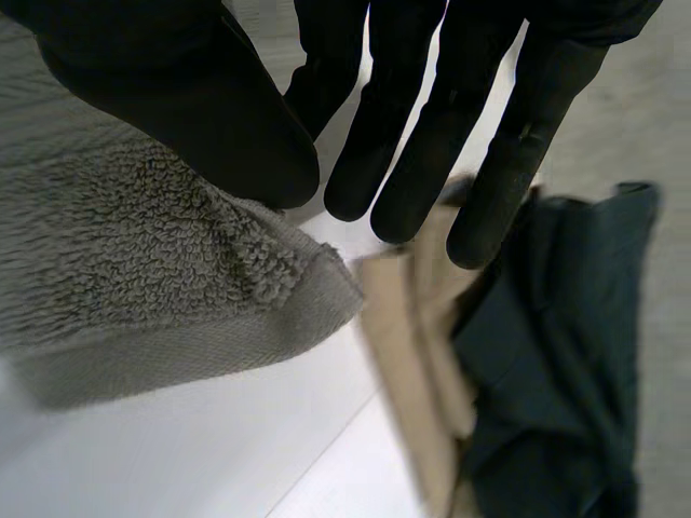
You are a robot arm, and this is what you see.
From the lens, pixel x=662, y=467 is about 27.9 in away.
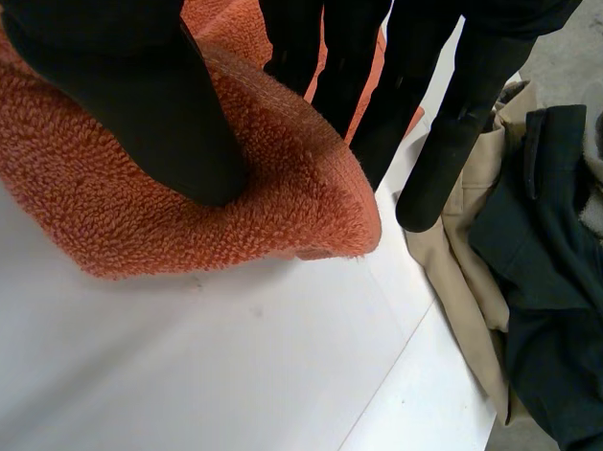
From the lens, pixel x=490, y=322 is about 11.3 in away.
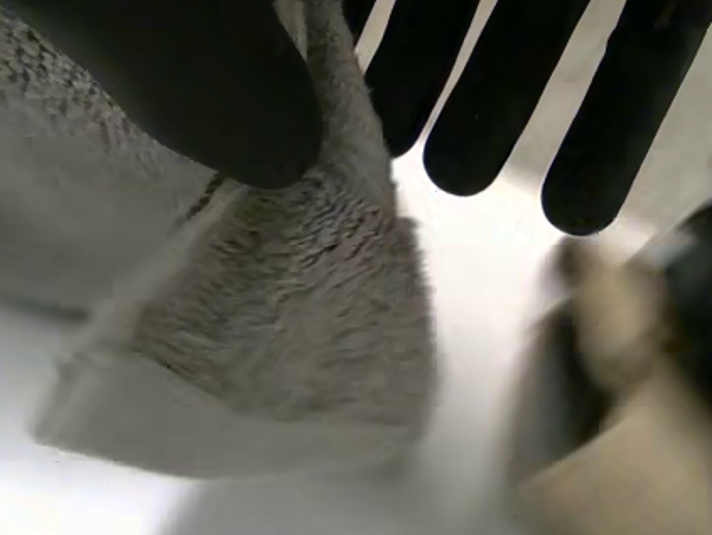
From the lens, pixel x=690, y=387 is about 8.0 in away.
